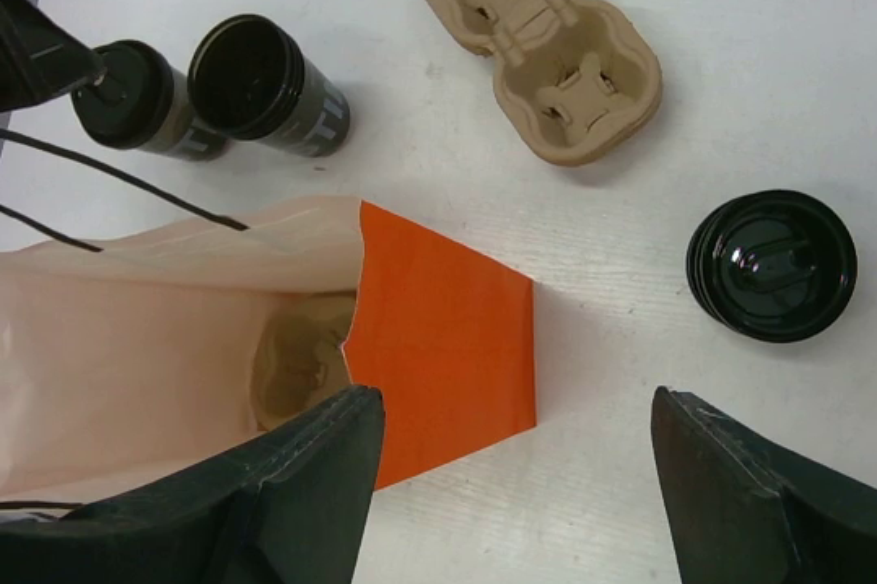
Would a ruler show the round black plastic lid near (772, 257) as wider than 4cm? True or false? True.
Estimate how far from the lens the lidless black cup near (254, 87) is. Roughly 47.5cm.
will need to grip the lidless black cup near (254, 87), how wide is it Roughly 7.8cm.
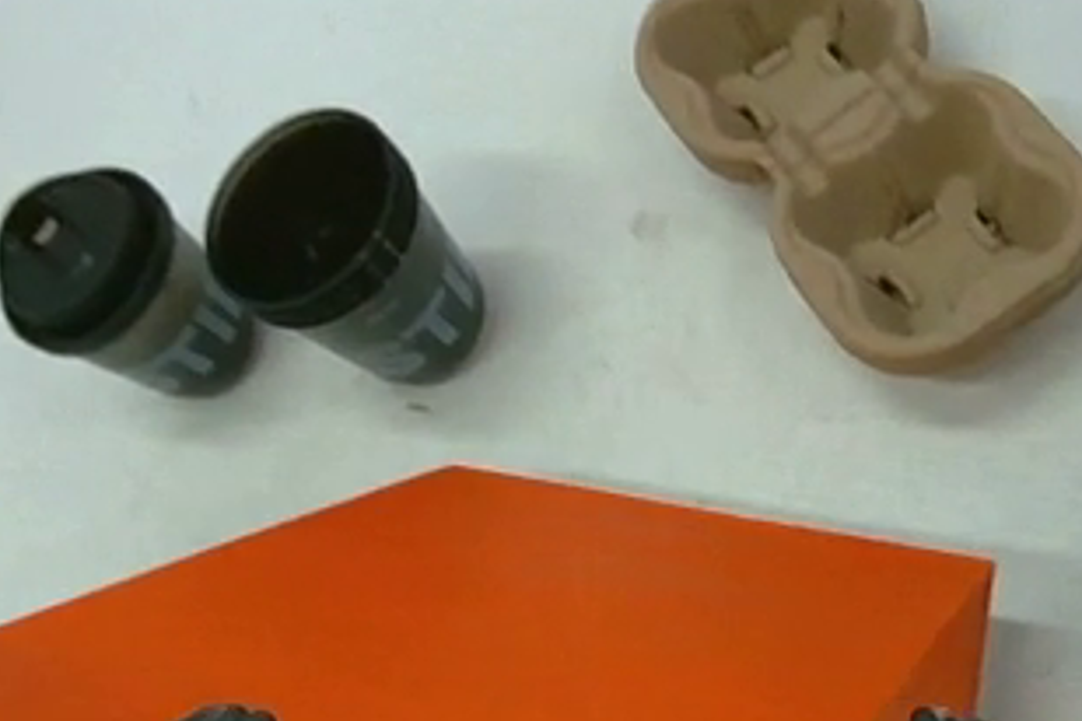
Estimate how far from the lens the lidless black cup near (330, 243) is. Roughly 56.1cm.
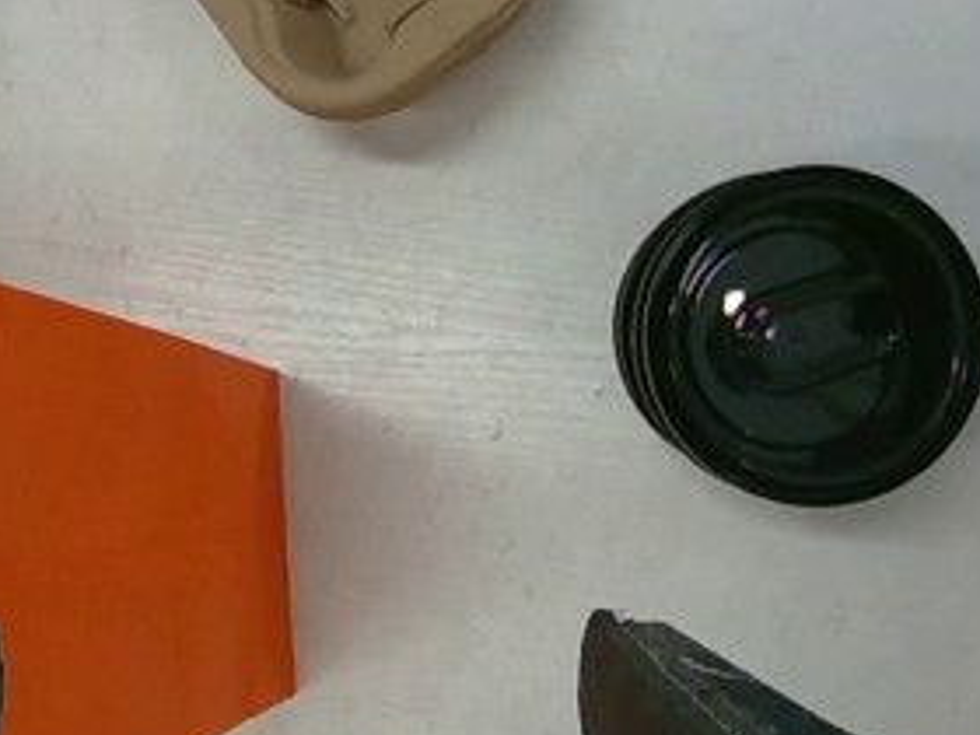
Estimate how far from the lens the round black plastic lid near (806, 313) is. Roughly 37.8cm.
